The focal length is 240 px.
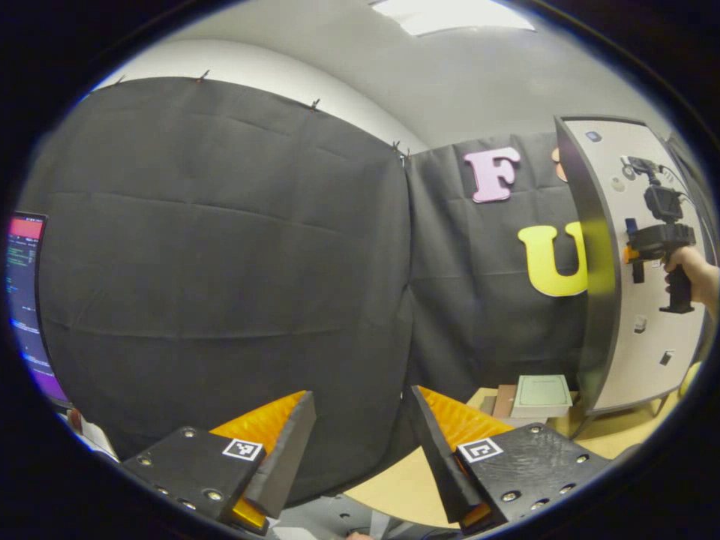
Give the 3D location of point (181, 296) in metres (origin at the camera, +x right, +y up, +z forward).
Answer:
(-0.433, -0.071, 0.459)

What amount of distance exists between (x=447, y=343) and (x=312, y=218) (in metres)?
0.831

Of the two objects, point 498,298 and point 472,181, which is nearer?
point 498,298

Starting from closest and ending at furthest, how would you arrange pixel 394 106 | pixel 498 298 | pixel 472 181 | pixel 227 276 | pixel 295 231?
pixel 227 276 → pixel 295 231 → pixel 498 298 → pixel 472 181 → pixel 394 106

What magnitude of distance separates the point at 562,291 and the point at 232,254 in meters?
1.148

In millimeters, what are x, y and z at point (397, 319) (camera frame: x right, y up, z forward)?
(166, -253, 1041)

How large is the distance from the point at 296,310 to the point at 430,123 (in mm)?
2813

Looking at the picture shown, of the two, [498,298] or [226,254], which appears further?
[498,298]

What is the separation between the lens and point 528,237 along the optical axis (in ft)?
2.691

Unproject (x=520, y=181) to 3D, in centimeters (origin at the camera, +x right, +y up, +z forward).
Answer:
(76.0, 48.2, 87.6)

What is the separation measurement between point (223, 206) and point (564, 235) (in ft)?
4.045

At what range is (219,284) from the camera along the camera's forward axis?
53.8 centimetres

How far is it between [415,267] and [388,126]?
187.1cm

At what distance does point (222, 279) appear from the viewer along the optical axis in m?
0.547

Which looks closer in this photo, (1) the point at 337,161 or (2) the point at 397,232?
(1) the point at 337,161

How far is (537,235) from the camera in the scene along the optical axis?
79.1 centimetres

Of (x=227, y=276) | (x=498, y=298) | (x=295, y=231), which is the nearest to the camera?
(x=227, y=276)

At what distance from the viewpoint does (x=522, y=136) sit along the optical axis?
0.874 metres

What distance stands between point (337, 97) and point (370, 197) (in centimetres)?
139.6

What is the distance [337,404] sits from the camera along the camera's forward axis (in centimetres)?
72.9

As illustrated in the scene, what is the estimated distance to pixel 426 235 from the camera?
1.142 m

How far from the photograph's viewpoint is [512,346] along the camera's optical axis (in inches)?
31.74

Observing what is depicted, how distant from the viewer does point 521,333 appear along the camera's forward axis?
31.08 inches
